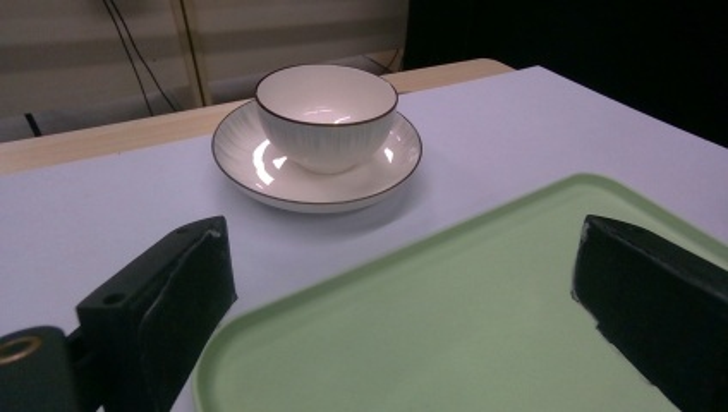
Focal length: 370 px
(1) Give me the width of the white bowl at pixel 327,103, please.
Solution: 10.2 cm
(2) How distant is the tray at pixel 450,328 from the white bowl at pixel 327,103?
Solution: 22.5 cm
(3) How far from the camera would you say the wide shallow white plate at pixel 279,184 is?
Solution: 31.6 cm
